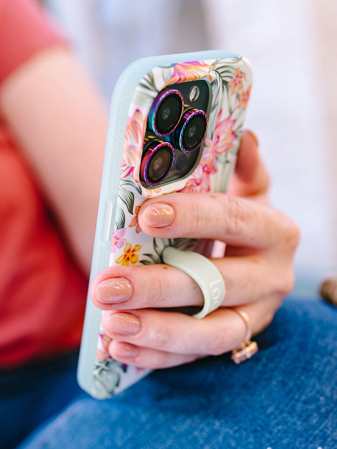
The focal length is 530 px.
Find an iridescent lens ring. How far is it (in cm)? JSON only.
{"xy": [156, 108], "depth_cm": 16.7}
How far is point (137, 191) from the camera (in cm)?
18.1
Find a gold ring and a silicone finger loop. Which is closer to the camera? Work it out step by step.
Gold ring: at (245, 343), depth ≈ 23.5 cm
Silicone finger loop: at (199, 275), depth ≈ 20.0 cm
Comparison: 20.0 < 23.5
Closer to the camera: silicone finger loop
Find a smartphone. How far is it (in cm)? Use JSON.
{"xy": [157, 162], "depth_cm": 18.2}
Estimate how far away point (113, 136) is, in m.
0.169
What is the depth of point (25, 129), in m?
0.312
